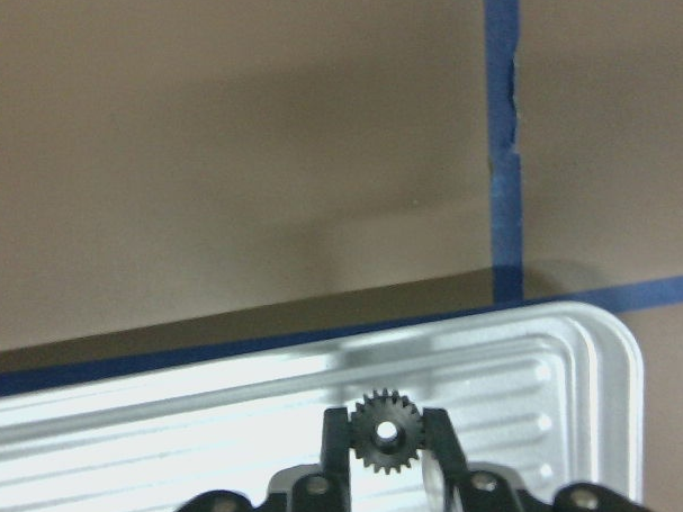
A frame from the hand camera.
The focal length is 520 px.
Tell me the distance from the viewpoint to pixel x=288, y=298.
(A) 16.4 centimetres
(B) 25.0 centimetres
A
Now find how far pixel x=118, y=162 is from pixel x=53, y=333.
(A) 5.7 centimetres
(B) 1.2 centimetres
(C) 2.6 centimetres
A
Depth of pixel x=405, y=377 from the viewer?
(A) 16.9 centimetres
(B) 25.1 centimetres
A
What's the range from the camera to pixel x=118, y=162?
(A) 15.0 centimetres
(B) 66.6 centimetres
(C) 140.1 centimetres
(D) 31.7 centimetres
A
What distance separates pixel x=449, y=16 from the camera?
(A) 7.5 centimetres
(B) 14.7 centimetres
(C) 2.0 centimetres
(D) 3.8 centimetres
B
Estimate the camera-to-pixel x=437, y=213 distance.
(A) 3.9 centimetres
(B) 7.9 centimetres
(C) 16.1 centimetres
C
